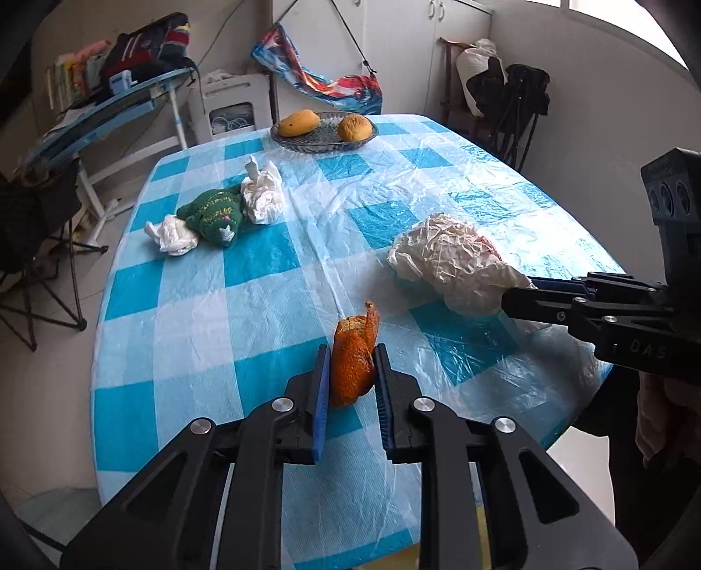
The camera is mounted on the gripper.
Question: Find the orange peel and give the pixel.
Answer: (356, 338)

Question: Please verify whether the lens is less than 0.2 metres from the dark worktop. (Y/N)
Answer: Not in view.

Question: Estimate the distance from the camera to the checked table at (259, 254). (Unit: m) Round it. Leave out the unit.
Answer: 0.19

